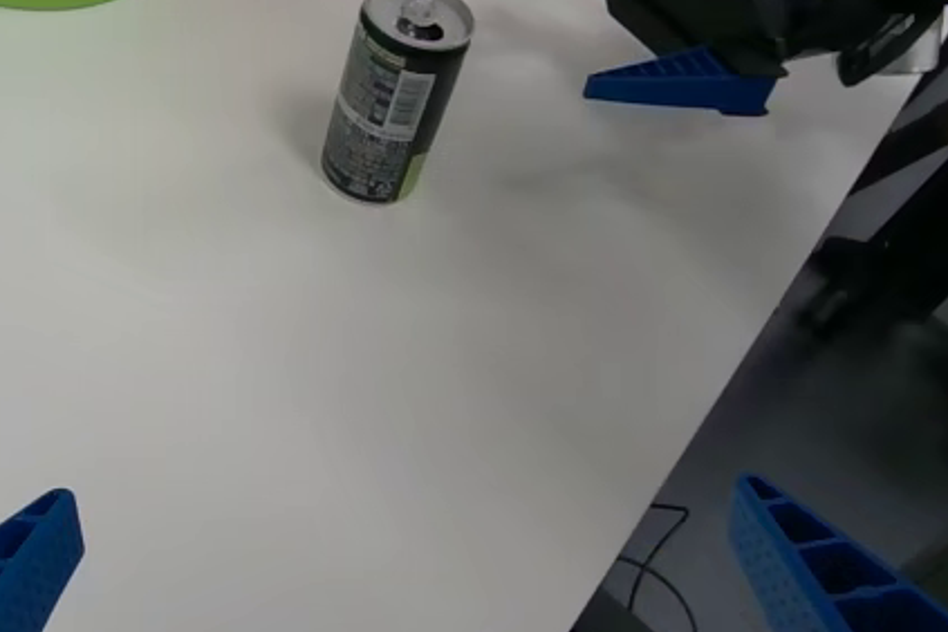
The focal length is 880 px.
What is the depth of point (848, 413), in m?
1.523
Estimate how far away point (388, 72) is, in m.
0.393
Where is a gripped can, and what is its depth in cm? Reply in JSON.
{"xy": [404, 61], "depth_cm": 38.8}
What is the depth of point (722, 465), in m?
1.387
